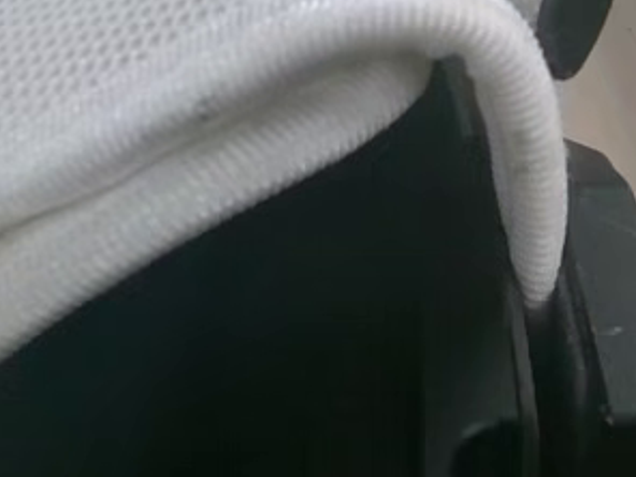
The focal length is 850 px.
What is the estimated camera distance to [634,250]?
0.066 metres

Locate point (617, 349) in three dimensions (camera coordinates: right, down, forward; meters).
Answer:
(0.021, 0.008, 0.059)

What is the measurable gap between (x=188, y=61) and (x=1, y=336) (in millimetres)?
23

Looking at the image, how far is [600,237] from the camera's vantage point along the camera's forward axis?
0.221 ft

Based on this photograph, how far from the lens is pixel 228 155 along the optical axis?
0.059m

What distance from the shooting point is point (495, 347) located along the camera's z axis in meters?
0.061

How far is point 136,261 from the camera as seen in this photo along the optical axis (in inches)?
2.38

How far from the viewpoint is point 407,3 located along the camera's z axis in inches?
2.17

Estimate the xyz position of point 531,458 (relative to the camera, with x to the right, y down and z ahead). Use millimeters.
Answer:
(15, 15, 60)

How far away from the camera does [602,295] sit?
0.063 m

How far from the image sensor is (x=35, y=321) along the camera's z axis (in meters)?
0.061

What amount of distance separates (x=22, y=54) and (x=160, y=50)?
11 mm

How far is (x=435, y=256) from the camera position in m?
0.066

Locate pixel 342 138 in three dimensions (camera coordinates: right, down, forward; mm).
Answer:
(2, -7, 60)
